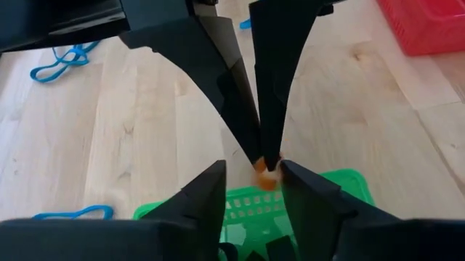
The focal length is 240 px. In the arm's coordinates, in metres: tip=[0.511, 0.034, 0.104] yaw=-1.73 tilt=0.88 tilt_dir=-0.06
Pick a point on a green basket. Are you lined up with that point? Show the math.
Green basket: pixel (256, 223)
Spot straight below the gripper: (260, 205)
Error right in the image ≈ -0.005 m
Error up in the image ≈ -0.006 m
Image right, in the arm's axes = (cos(yaw), sin(yaw)) = (cos(-1.73), sin(-1.73)) = (-0.159, -0.987)
Image up, in the arm's axes = (-sin(yaw), cos(yaw)) = (0.987, -0.159)
Move = error right × image right + error up × image up = -0.005 × (-0.159, -0.987) + (-0.006) × (0.987, -0.159) = (-0.005, 0.006) m
Goal = tip + move = (0.511, 0.034) + (-0.005, 0.006) = (0.506, 0.040) m
Length of the move = √((-0.005)² + 0.006²) = 0.008 m
Lined up (within 0.02 m)? 0.008 < 0.02, so yes
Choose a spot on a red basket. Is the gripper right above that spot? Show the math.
Red basket: pixel (426, 21)
Spot straight below the gripper: (260, 205)
Error right in the image ≈ 0.161 m
Error up in the image ≈ 0.157 m
Image right, in the arm's axes = (cos(yaw), sin(yaw)) = (cos(-1.73), sin(-1.73)) = (-0.159, -0.987)
Image up, in the arm's axes = (-sin(yaw), cos(yaw)) = (0.987, -0.159)
Move = error right × image right + error up × image up = 0.161 × (-0.159, -0.987) + 0.157 × (0.987, -0.159) = (0.129, -0.184) m
Goal = tip + move = (0.511, 0.034) + (0.129, -0.184) = (0.640, -0.150) m
Length of the move = √(0.129² + (-0.184)²) = 0.225 m
Lined up (within 0.02 m)? 0.225 ≥ 0.02, so no
